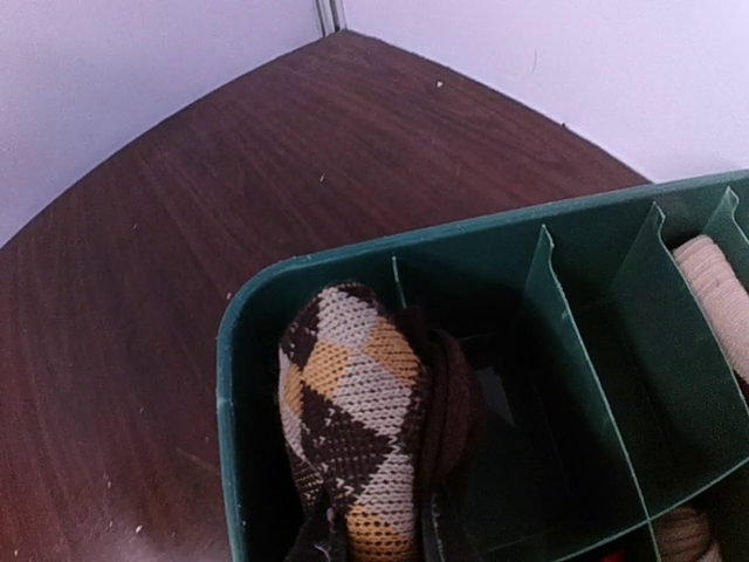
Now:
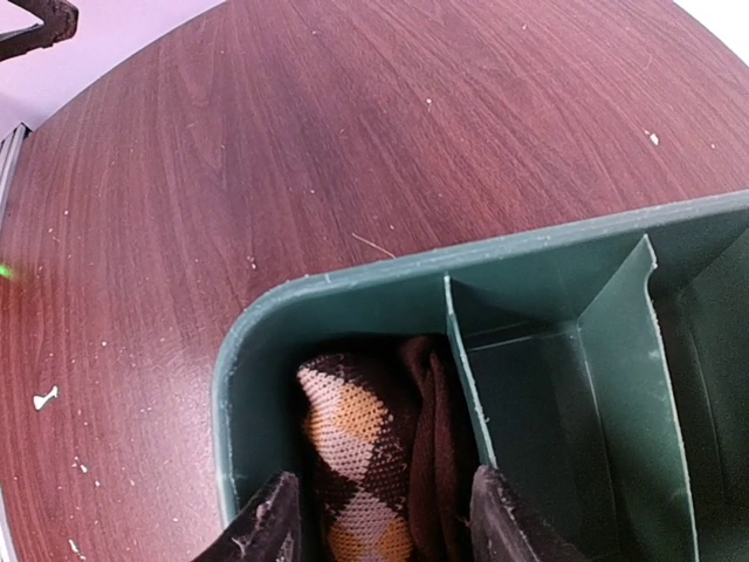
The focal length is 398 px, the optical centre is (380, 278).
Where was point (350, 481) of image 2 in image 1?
moved
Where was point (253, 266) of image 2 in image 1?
[108, 483]
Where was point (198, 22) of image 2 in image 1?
[48, 214]
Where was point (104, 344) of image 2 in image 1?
[15, 552]
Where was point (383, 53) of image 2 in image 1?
[190, 244]
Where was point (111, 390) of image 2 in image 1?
out of view
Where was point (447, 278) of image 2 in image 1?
moved
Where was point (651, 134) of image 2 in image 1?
hidden
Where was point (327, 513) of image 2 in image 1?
moved
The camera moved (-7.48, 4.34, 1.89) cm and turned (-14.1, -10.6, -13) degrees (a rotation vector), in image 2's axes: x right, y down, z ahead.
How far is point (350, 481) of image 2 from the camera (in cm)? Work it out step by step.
Same point in image 1: it moved, so can't triangulate
Estimated depth ≈ 10.3 cm
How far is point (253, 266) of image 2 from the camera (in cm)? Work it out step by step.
Same point in image 1: (108, 483)
Lens distortion: too large to triangulate
Estimated depth ≈ 20.5 cm
